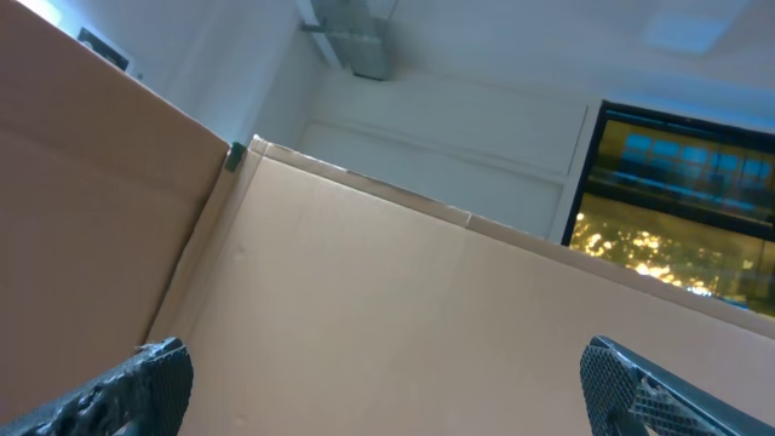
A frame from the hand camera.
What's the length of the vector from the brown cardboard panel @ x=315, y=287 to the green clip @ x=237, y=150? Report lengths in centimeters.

About 34.9 centimeters.

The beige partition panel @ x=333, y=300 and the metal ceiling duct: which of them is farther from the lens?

The metal ceiling duct is further away.

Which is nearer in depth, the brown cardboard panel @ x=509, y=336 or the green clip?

The brown cardboard panel.

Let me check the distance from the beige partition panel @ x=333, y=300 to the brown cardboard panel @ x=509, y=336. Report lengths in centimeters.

Best guess: 35.5 centimeters.

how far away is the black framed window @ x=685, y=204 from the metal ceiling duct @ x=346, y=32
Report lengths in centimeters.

roughly 232.6 centimeters

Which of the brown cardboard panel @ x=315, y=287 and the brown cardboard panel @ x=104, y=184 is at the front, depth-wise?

That's the brown cardboard panel @ x=104, y=184.

